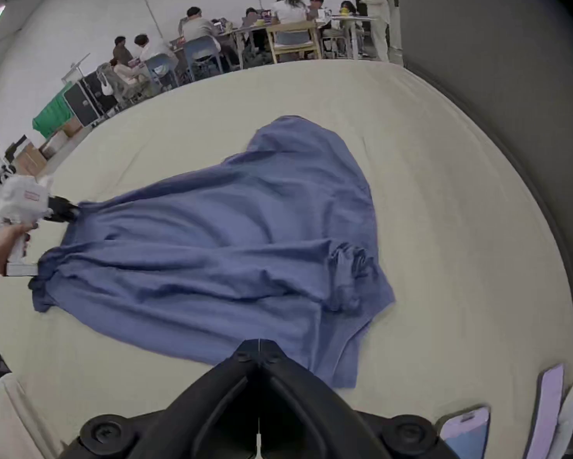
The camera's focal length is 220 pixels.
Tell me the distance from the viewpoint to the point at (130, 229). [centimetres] It's roughly 31 cm from the lens.
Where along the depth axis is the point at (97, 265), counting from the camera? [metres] I'd estimate 0.27 m.
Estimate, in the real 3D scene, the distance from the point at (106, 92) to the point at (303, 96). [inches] Somewhere around 154 in.
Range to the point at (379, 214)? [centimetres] About 28 cm.
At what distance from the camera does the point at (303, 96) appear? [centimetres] Its depth is about 56 cm.
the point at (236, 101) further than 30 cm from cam yes
